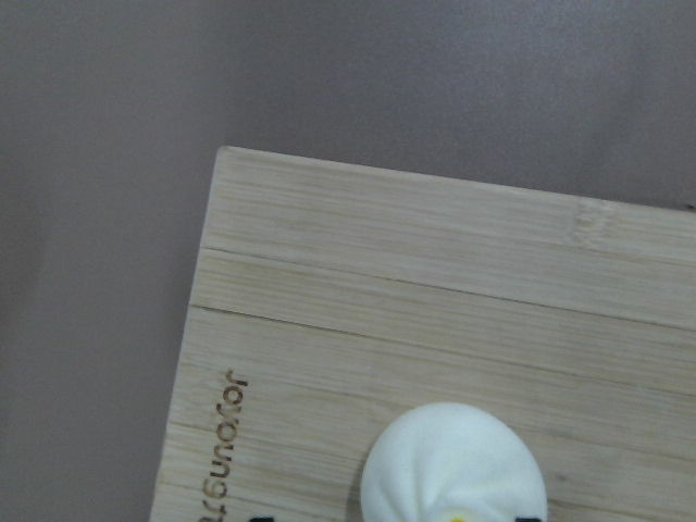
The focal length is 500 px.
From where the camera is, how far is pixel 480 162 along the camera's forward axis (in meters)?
0.20

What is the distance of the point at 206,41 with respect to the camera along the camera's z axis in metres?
0.22

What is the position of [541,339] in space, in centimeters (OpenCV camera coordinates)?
(7.1, 3.0, 18.5)

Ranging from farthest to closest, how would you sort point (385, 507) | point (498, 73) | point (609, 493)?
1. point (498, 73)
2. point (609, 493)
3. point (385, 507)

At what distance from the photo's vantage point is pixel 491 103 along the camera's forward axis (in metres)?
0.20

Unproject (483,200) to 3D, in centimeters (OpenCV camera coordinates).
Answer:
(5.1, -2.2, 19.0)

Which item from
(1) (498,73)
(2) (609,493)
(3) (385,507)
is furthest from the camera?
(1) (498,73)

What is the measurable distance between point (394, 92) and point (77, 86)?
13.9cm

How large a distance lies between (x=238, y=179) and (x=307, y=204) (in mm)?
29

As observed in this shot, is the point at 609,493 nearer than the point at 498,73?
Yes

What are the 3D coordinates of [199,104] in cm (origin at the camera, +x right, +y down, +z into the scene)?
(-6.4, -6.6, 21.6)

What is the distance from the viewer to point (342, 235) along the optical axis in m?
0.19

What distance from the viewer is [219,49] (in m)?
0.22

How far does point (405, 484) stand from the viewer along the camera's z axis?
159 millimetres

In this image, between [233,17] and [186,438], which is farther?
[233,17]

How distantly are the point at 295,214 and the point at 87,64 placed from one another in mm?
120

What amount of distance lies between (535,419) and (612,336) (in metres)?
0.04

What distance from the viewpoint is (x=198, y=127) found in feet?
0.71

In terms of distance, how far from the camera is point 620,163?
0.20 m

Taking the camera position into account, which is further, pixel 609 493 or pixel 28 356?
pixel 28 356

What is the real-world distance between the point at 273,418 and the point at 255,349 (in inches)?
1.05

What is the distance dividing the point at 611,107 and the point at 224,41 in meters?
0.16

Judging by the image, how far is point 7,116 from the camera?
223mm
